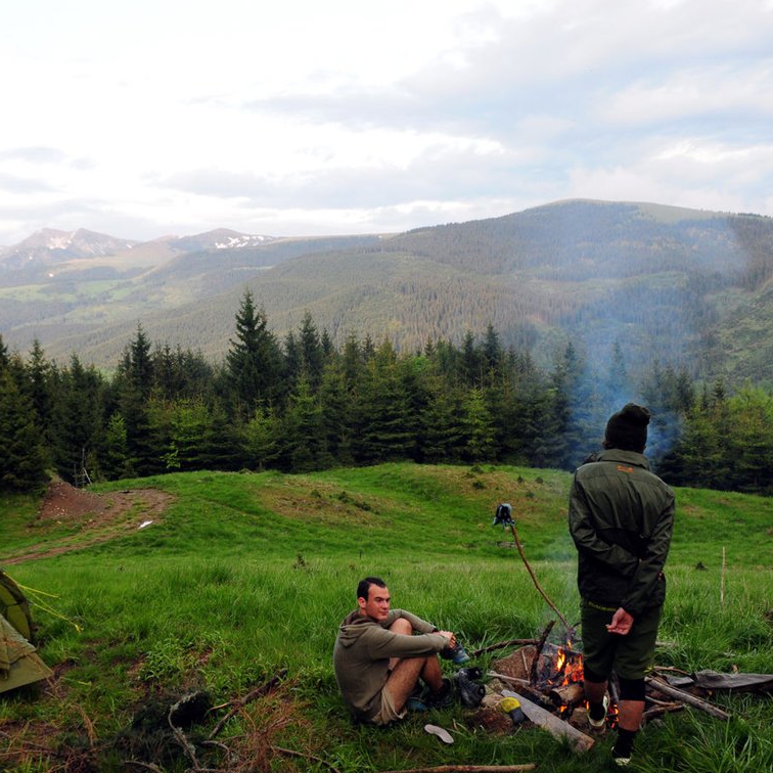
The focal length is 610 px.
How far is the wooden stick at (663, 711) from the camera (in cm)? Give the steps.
Edges: (644, 721), (685, 707)
Physical size: about 37.5 cm
Size in the image = sqrt((685 - 644)^2 + (721 - 707)^2) = 43 px
Depth = focal length * physical size / size in the image = 610 * 37.5 / 43 = 532.0 cm
